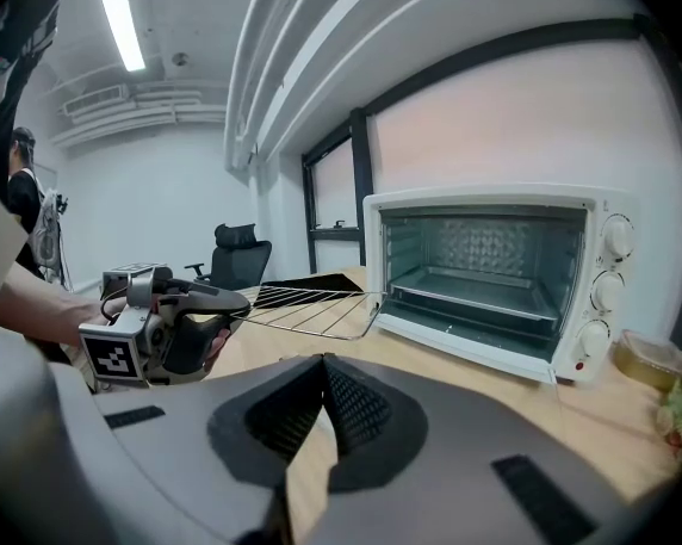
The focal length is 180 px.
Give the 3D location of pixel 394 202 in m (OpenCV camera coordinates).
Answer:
(0.089, -0.116, 0.281)

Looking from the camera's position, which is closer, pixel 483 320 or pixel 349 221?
pixel 483 320

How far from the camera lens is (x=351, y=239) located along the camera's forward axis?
139.6cm

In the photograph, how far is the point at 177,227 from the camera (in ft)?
5.982

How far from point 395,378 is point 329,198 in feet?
5.487

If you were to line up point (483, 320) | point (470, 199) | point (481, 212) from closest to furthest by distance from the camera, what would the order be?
1. point (470, 199)
2. point (481, 212)
3. point (483, 320)

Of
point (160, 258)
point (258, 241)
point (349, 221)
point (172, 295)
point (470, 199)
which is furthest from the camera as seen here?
point (160, 258)

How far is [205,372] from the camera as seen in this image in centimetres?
14.9

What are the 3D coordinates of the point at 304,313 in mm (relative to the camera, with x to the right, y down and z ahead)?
(-95, 107, 459)

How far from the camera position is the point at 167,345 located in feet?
0.453

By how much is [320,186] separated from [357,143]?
26.72 inches

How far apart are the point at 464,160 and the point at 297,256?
1681 mm

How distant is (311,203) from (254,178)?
971 millimetres

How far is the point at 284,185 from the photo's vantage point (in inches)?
66.24

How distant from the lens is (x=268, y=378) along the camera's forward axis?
75mm

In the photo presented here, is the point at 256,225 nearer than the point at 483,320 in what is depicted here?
No

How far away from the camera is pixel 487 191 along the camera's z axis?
0.183 meters

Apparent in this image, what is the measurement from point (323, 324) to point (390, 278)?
18.0 centimetres

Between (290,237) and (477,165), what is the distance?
5.504 ft

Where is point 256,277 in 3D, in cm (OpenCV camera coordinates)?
(-53.1, 3.3, 106.2)

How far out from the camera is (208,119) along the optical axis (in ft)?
5.119

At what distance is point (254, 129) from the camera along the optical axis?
1303 millimetres
